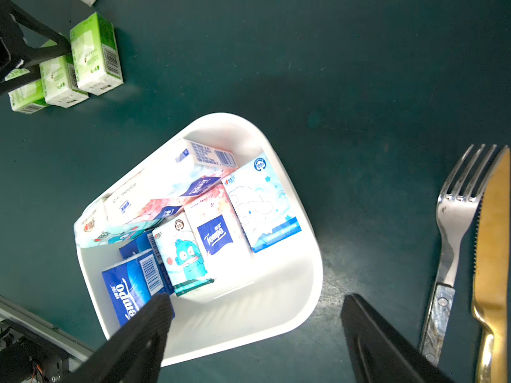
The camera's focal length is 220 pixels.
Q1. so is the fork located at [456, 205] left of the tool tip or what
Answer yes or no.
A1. no

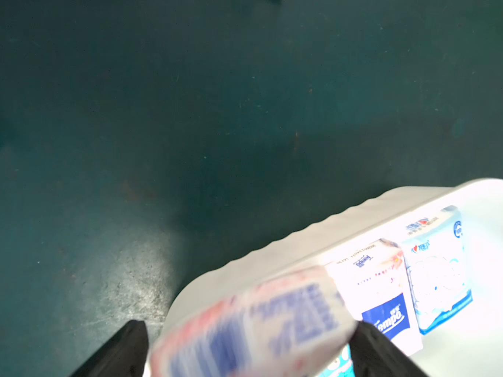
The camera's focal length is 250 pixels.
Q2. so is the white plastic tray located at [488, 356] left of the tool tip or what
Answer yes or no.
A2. no

